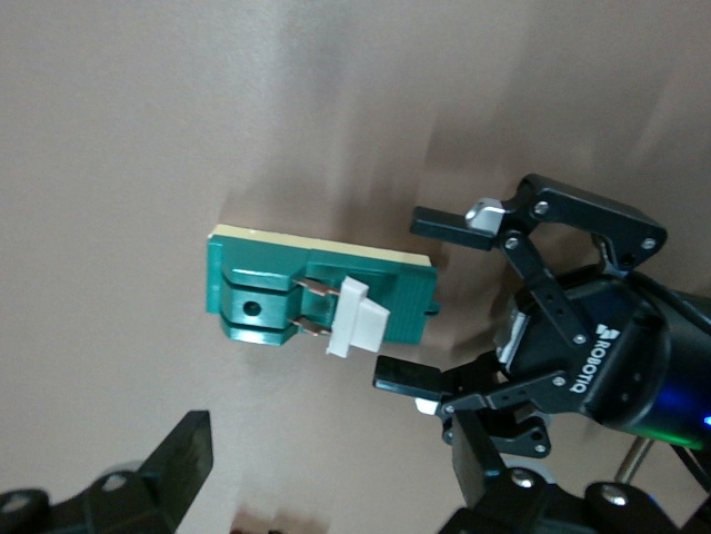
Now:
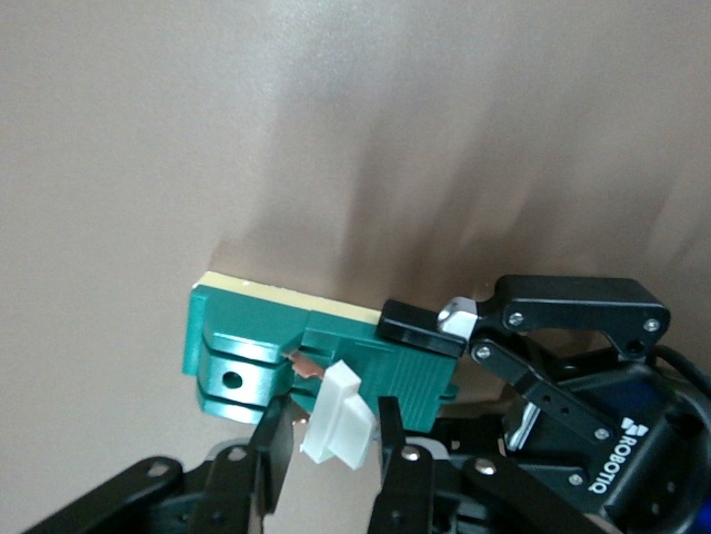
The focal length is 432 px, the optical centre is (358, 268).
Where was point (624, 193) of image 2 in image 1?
[568, 125]
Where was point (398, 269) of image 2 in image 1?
[382, 208]
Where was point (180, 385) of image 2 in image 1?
[205, 323]
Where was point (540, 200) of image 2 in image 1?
[498, 138]
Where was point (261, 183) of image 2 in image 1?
[257, 142]
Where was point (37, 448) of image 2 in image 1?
[85, 395]
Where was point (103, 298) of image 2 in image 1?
[129, 257]
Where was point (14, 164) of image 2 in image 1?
[40, 144]
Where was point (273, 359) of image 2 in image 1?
[285, 288]
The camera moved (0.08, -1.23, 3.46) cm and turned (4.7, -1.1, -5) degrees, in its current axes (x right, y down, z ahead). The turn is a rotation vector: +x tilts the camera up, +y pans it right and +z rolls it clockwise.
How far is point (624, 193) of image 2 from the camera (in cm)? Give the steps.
Match in image 1: (568, 125)
Lens distortion: small
With the camera's turn undone = (568, 125) rotated by (-4.7, 1.1, 5) degrees = (584, 181)
Shift in x = 584 - 624 = -40 px
Pixels from centre = 584 - 358 = 226 px
Depth = (focal length · move right - pixels from centre · move ahead) / shift = (432 · 0.08 - 226 · 3.46) / (-40) = (34.56 - 781.96) / (-40) = -747.4 / (-40) = 18.7 cm
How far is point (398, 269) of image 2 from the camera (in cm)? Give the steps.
Match in image 1: (382, 208)
Lens distortion: small
With the camera's turn undone = (382, 208) rotated by (-4.7, 1.1, 5) degrees = (394, 246)
Shift in y = 246 - 269 = -23 px
Pixels from centre = 246 - 268 = -22 px
Depth = (focal length · move down - pixels from centre · move ahead) / shift = (432 · (-1.23) - (-22) · 3.46) / (-23) = (-531.36 - (-76.12)) / (-23) = -455.24 / (-23) = 19.8 cm
